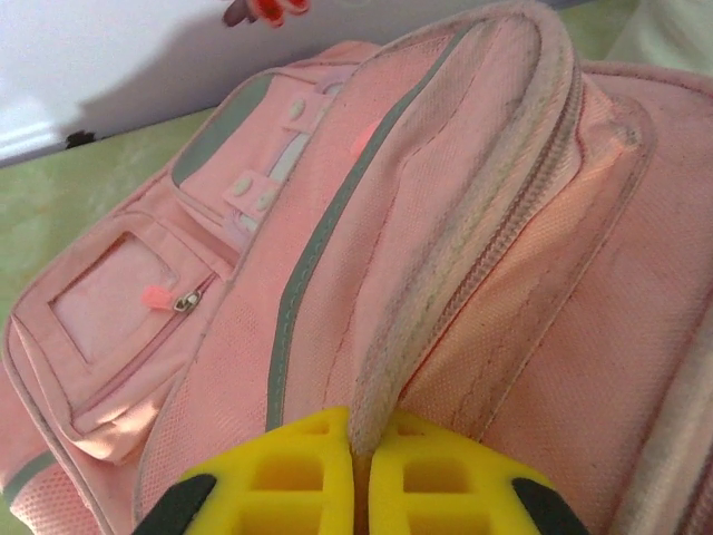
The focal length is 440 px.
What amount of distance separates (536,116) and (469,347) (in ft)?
0.157

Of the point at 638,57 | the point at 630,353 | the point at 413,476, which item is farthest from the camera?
the point at 638,57

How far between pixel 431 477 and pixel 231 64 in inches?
15.78

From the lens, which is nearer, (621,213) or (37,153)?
(621,213)

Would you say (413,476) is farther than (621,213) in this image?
No

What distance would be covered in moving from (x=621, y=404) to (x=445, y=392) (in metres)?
0.035

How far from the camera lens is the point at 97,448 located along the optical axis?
214mm

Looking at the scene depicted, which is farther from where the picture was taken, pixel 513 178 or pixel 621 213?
pixel 621 213

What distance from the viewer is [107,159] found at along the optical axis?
1.256ft

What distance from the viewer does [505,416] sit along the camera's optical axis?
9.8 centimetres

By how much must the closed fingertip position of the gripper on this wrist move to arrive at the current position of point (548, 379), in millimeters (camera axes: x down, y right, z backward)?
(-5, 42, -2)

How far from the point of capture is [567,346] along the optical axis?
0.324ft

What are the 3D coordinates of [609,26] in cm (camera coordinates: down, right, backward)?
(-24.3, 25.5, -43.6)

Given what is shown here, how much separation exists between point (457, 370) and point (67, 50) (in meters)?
0.379

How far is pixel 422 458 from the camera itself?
0.231ft

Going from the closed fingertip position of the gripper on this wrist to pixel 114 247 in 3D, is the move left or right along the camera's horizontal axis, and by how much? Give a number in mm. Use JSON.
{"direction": "left", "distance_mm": 162}

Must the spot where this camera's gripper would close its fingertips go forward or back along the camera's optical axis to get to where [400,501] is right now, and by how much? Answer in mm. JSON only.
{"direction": "back", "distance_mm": 37}

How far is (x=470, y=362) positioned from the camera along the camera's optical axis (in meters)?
0.094

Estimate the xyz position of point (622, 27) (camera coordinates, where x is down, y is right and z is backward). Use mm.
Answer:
(-241, 267, -435)

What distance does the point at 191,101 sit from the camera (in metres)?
0.404

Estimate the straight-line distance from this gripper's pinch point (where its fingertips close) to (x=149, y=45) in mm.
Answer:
362

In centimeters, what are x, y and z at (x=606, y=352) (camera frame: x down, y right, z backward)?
(1.9, 5.4, -9.4)

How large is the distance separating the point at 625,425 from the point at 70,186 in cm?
42.7

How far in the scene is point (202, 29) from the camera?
34.8 cm

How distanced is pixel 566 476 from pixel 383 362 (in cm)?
4.7

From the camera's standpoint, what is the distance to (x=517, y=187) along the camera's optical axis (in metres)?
0.081

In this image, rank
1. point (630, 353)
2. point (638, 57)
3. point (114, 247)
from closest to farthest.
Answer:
point (630, 353)
point (114, 247)
point (638, 57)
